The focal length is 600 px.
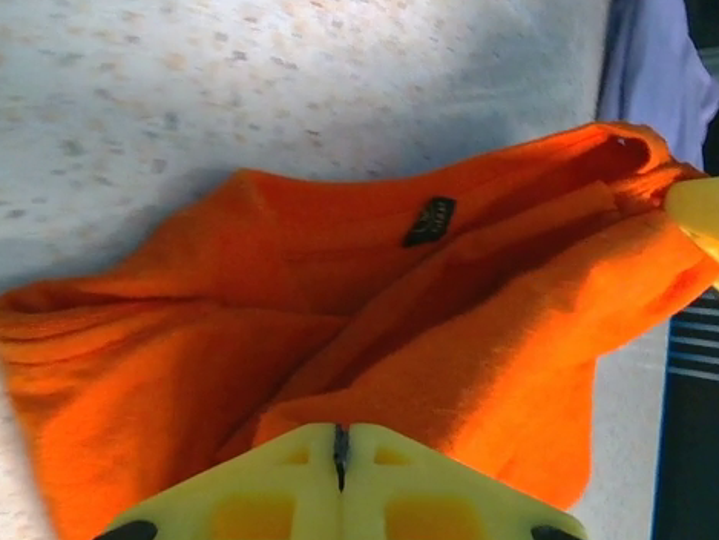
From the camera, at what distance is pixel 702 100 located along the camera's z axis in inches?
24.22

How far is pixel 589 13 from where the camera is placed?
1.276ft

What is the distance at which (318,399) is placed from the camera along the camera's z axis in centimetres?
13.2

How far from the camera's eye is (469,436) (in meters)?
0.133

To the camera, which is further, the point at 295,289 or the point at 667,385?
the point at 667,385

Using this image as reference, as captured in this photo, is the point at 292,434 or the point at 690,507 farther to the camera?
the point at 690,507

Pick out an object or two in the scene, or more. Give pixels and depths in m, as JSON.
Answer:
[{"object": "orange t-shirt", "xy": [305, 318], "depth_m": 0.167}]

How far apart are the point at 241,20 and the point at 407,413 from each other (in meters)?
0.111

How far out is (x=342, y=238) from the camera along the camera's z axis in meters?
0.180

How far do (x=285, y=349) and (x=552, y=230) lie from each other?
0.359ft

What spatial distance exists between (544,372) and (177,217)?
103 millimetres

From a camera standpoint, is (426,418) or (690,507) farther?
(690,507)

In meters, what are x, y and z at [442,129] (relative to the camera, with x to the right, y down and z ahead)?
(0.034, -0.059, 0.249)

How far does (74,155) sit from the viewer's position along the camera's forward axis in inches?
4.91

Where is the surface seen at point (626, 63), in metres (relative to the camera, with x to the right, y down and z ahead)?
(0.186, -0.144, 0.415)

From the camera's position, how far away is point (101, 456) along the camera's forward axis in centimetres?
12.8

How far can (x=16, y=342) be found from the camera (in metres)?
0.114

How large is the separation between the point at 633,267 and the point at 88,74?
17.3 cm
